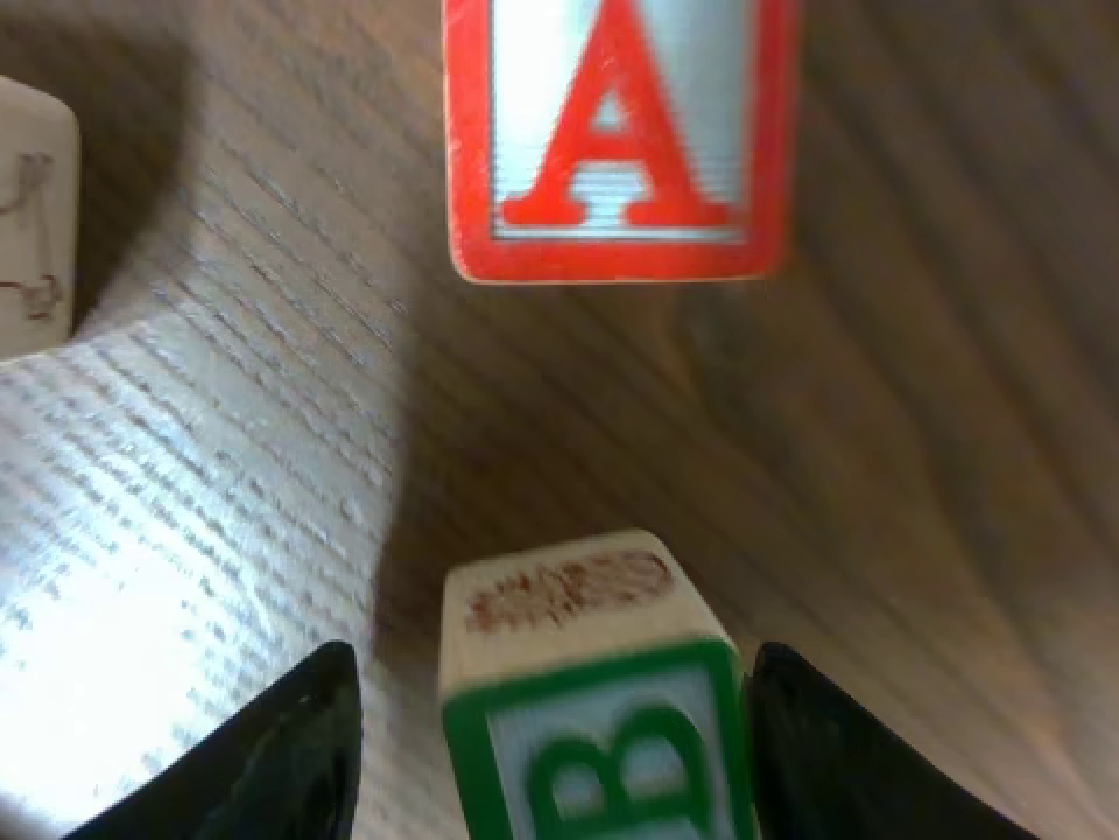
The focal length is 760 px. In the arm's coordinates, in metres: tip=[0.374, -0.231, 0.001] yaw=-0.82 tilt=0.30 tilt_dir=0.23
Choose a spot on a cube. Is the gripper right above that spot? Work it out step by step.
Cube: pixel (590, 673)
Where the gripper would land: (538, 689)
Offset right in the image: about 0.003 m
Offset up in the image: about 0.014 m
Image right, in the arm's axes = (cos(yaw), sin(yaw)) = (cos(-0.82), sin(-0.82)) = (0.682, -0.731)
Image up, in the arm's axes = (-sin(yaw), cos(yaw)) = (0.731, 0.682)
Move = offset right * image right + offset up * image up = 0.003 * (0.682, -0.731) + 0.014 * (0.731, 0.682) = (0.012, 0.007) m
Goal = tip + move = (0.374, -0.231) + (0.012, 0.007) = (0.386, -0.224) m
Distance to move = sqrt(0.012^2 + 0.007^2) = 0.014 m
Lined up (within 0.02 m)? 0.014 < 0.02, so yes
